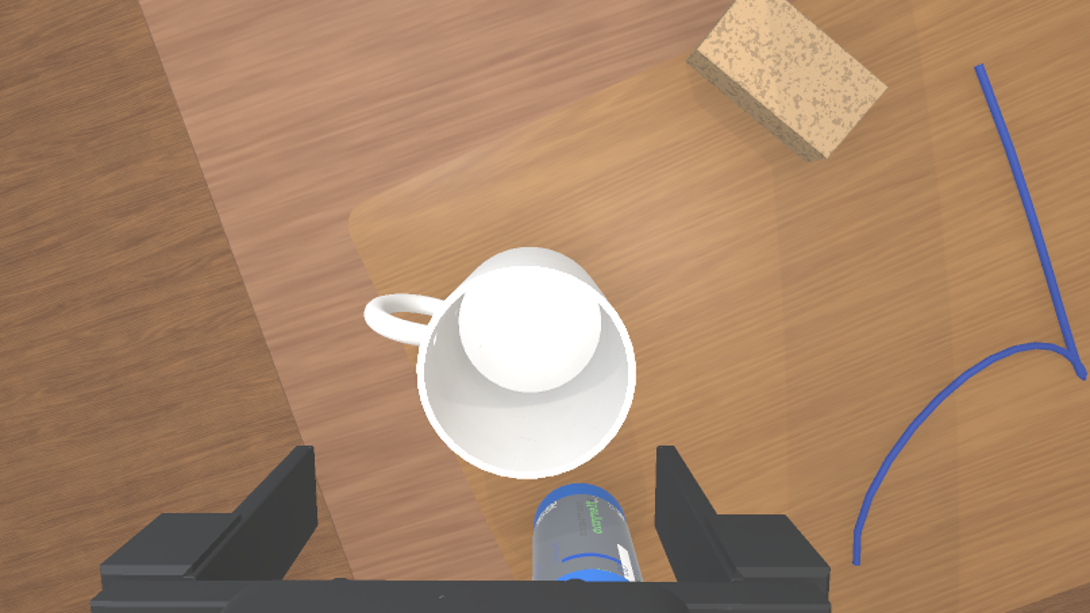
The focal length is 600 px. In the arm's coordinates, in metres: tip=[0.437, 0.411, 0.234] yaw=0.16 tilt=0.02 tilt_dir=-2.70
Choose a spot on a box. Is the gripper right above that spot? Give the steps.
Box: at (786, 72)
Spot straight below the gripper: (516, 319)
Error right in the image ~ 0.140 m
Error up in the image ~ 0.135 m
Image right, in the arm's axes = (cos(yaw), sin(yaw)) = (cos(0.16), sin(0.16)) = (0.987, 0.159)
Image up, in the arm's axes = (-sin(yaw), cos(yaw)) = (-0.159, 0.987)
Move = error right * image right + error up * image up = 0.140 * (0.987, 0.159) + 0.135 * (-0.159, 0.987) = (0.117, 0.156) m
Target = tip + move = (0.437, 0.411) + (0.117, 0.156) = (0.554, 0.567) m
Distance to move = sqrt(0.117**2 + 0.156**2) = 0.195 m
Lined up (within 0.02 m)? 0.195 >= 0.02, so no
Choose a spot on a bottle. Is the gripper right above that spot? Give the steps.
Bottle: at (582, 538)
Spot straight below the gripper: (516, 319)
Error right in the image ~ 0.036 m
Error up in the image ~ -0.104 m
Image right, in the arm's axes = (cos(yaw), sin(yaw)) = (cos(0.16), sin(0.16)) = (0.987, 0.159)
Image up, in the arm's axes = (-sin(yaw), cos(yaw)) = (-0.159, 0.987)
Move = error right * image right + error up * image up = 0.036 * (0.987, 0.159) + (-0.104) * (-0.159, 0.987) = (0.052, -0.097) m
Target = tip + move = (0.437, 0.411) + (0.052, -0.097) = (0.489, 0.314) m
Distance to move = sqrt(0.052**2 + (-0.097)**2) = 0.110 m
Lined up (within 0.02 m)? 0.110 >= 0.02, so no
